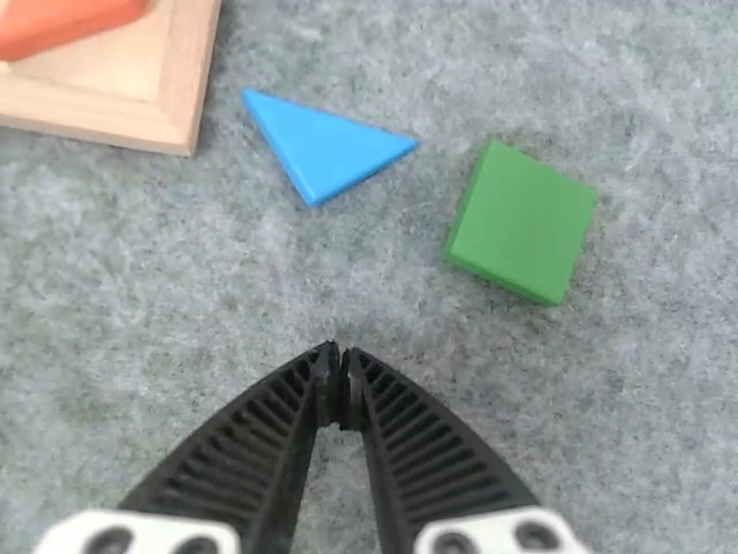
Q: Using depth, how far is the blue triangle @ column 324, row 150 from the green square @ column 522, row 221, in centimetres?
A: Around 5.7 cm, point to point.
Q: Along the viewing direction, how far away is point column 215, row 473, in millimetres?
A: Depth: 85 mm.
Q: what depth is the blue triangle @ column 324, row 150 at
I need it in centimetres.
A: 13.5 cm or so.
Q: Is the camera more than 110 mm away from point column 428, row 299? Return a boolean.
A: true
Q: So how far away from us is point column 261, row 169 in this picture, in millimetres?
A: 140 mm, roughly.
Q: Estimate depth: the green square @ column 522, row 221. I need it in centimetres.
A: Around 14.3 cm.
